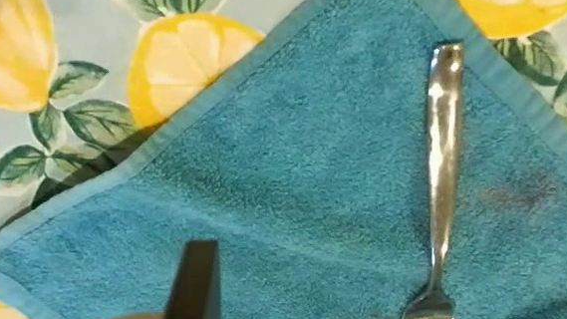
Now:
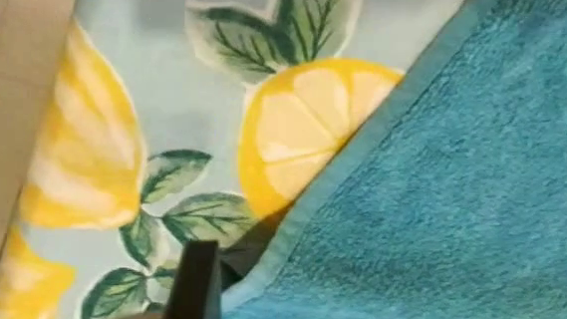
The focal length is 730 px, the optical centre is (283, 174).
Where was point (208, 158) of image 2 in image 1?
[105, 72]
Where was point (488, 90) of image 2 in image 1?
[326, 61]
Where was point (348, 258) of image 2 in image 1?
[204, 171]
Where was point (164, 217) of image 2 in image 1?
[66, 112]
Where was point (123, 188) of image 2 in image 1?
[36, 83]
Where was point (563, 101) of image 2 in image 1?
[385, 80]
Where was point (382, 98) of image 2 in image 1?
[245, 52]
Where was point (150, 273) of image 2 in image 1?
[49, 154]
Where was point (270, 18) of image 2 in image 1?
out of view
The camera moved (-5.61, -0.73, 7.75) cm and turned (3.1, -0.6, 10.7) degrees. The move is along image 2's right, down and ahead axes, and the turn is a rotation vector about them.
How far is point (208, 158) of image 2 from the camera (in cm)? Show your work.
Match in image 1: (105, 72)
Lens distortion: small
With the camera's turn undone = (105, 72) rotated by (-3.1, 0.6, -10.7) degrees = (102, 146)
Shift in x = 102 − 208 = -106 px
Pixels from centre = 102 − 283 = -181 px
Depth = (focal length × move right − pixels from centre × move ahead) / shift = (730 × (-5.61) − (-181) × 7.75) / (-106) = (-4095.3 − (-1402.75)) / (-106) = -2692.55 / (-106) = 25.4 cm
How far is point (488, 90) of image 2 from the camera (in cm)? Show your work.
Match in image 1: (326, 61)
Lens distortion: small
With the camera's turn undone = (326, 61) rotated by (-3.1, 0.6, -10.7) degrees = (315, 94)
Shift in x = 315 − 488 = -173 px
Pixels from centre = 315 − 283 = 32 px
Depth = (focal length × move right − pixels from centre × move ahead) / shift = (730 × (-5.61) − 32 × 7.75) / (-173) = (-4095.3 − 248) / (-173) = -4343.3 / (-173) = 25.1 cm
